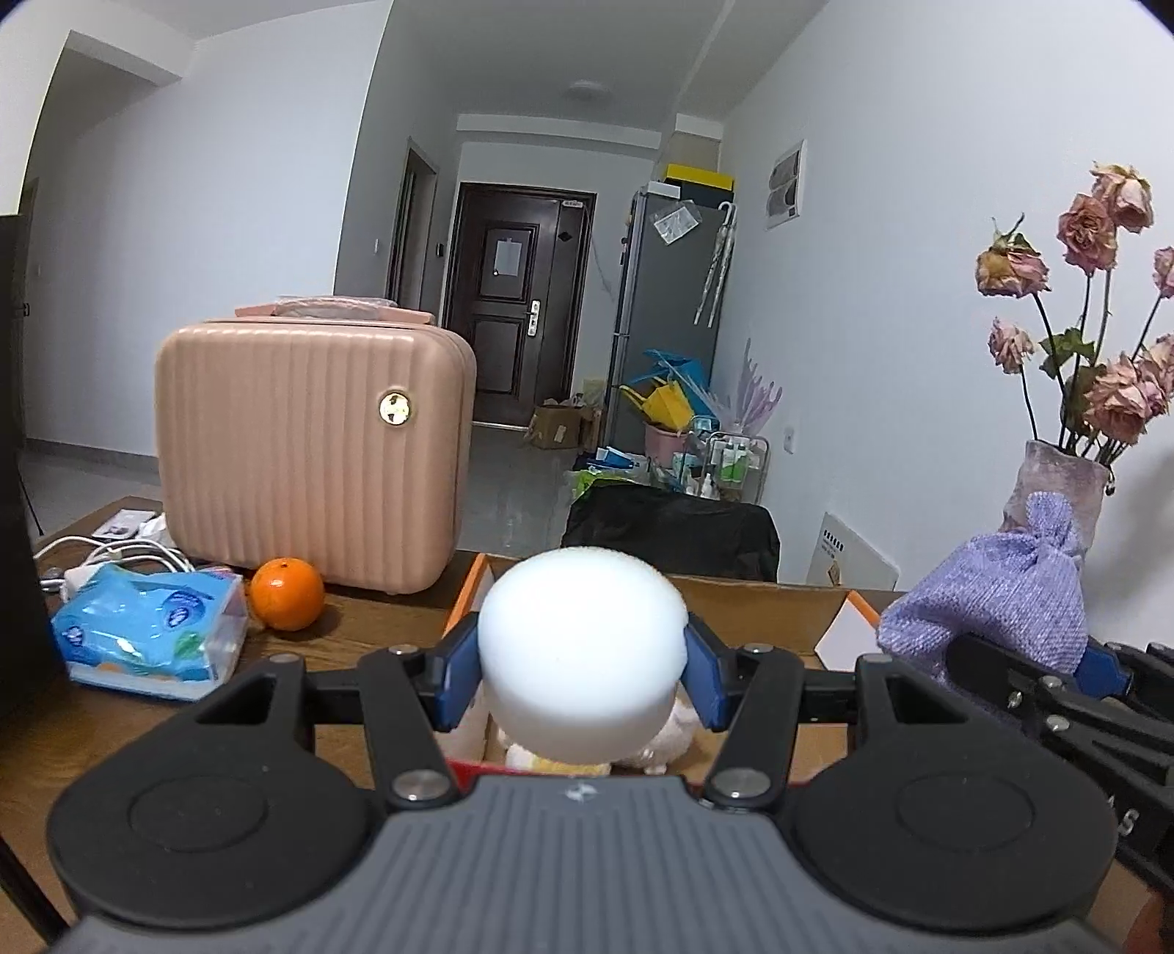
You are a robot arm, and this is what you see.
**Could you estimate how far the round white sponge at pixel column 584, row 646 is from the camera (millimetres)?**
Roughly 122 millimetres.

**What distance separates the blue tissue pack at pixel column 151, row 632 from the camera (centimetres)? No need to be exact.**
The blue tissue pack at pixel column 151, row 632 sits about 27 centimetres away.

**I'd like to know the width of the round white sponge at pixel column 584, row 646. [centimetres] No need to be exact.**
I'd estimate 5 centimetres.

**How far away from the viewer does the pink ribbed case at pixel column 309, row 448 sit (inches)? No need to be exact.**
Looks like 16 inches.

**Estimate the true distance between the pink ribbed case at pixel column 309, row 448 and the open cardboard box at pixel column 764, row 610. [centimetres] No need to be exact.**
About 40 centimetres apart.

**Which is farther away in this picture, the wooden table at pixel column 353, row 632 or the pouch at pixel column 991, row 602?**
I think the wooden table.

